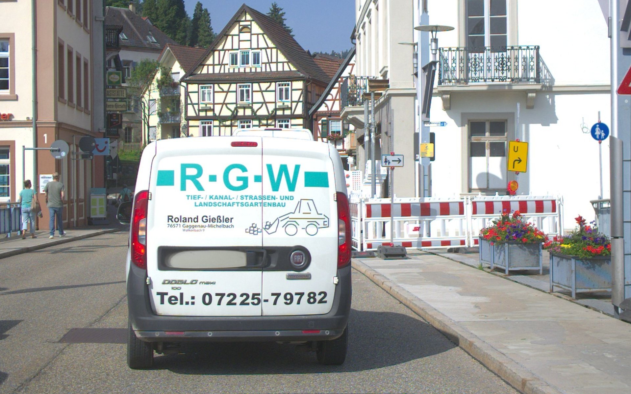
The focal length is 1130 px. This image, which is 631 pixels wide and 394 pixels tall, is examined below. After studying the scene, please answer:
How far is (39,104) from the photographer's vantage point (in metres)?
36.8

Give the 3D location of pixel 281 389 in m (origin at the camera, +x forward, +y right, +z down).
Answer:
(8.25, -0.25, 1.40)

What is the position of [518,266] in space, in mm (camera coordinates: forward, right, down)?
(16133, 2905, 983)

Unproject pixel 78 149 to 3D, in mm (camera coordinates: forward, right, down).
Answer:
(35154, -7408, -1474)

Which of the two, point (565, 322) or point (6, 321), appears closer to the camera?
point (565, 322)

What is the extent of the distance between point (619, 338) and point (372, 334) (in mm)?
2414

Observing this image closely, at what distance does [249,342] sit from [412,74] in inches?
788

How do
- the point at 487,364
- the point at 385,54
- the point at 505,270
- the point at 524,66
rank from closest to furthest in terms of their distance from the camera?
1. the point at 487,364
2. the point at 505,270
3. the point at 524,66
4. the point at 385,54

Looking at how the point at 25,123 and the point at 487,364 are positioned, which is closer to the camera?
the point at 487,364

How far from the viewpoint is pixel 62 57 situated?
121ft

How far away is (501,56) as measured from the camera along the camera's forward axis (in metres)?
27.5

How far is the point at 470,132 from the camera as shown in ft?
90.2

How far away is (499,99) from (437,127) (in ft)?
14.9

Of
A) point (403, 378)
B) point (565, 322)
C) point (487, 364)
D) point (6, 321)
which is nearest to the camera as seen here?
point (403, 378)

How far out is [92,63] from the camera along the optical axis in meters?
43.2

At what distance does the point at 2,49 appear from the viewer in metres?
41.6

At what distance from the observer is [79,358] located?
9.57 metres

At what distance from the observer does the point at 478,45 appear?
27.6 meters

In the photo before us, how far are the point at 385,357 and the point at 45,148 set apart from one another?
27.1m

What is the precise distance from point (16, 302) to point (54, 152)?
23.3 m

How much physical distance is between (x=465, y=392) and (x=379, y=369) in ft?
3.59

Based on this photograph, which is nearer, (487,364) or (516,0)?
(487,364)

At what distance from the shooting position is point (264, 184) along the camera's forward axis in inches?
330
